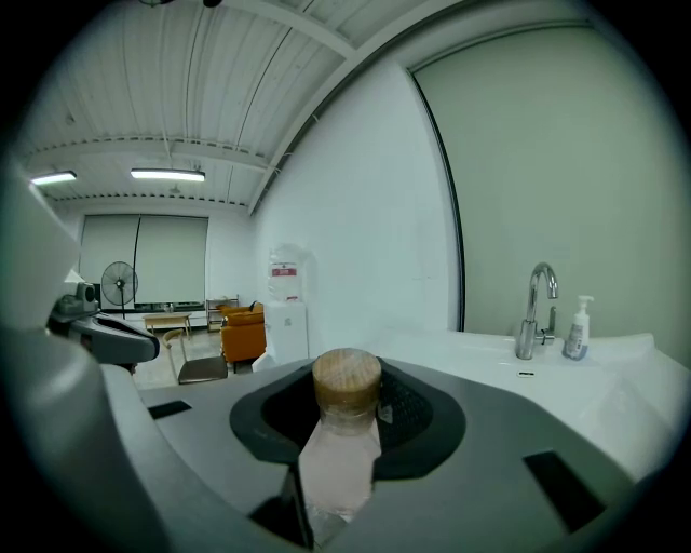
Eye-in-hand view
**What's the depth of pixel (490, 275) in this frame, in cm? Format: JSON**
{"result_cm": 52.8}

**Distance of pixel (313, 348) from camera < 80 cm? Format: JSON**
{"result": false}

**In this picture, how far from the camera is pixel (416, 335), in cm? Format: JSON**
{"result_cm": 59.0}

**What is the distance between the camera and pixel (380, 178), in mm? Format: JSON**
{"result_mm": 759}

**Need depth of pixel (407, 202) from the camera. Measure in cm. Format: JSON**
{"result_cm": 65.0}

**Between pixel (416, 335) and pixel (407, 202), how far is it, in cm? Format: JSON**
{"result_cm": 55.5}

